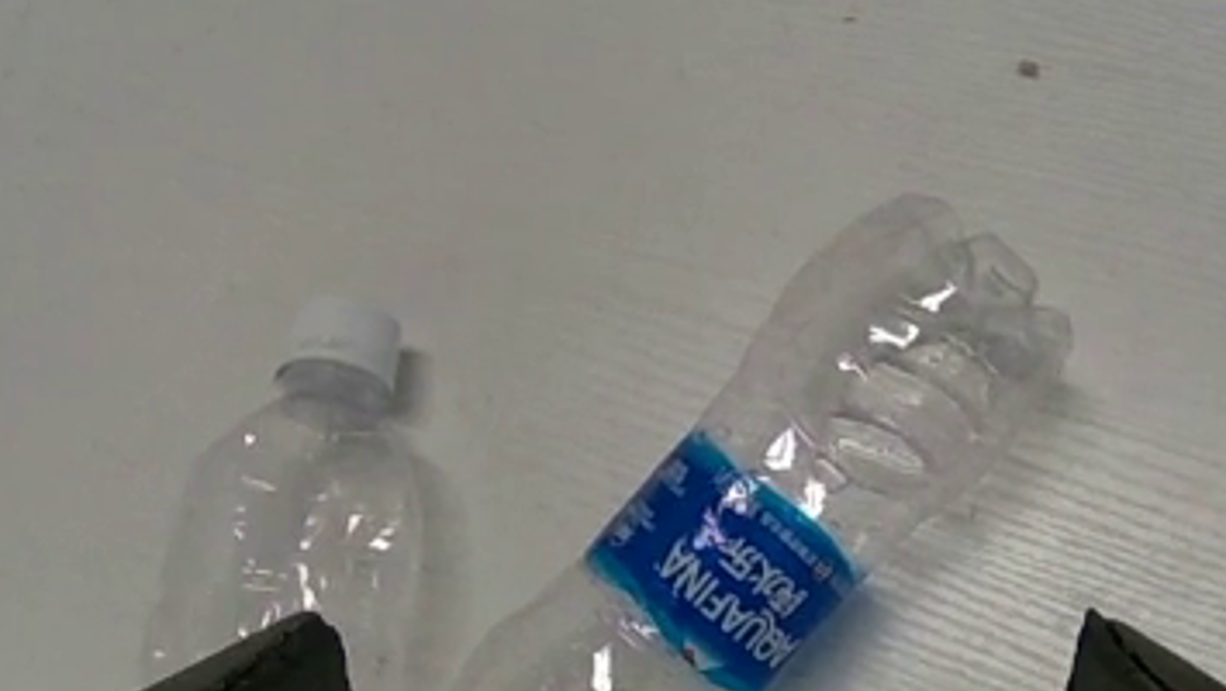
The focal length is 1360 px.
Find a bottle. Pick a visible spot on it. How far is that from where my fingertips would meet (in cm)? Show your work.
Where the fingertips would meet: at (706, 651), depth: about 14.9 cm
Bottle: at (906, 357), depth: about 32.1 cm
Ahead = object depth - fingertip depth = 32.1 - 14.9 = 17.2 cm
Right of the fingertips: about 4.0 cm
Down from the fingertips: about -5.0 cm
Total distance = sqrt(ahead^2 + right^2 + down^2) = sqrt(17.2^2 + 4.0^2 + (-5.0)^2) = 18.4 cm
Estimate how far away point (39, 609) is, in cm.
41.1
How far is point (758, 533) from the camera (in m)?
0.31
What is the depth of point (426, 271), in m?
0.41
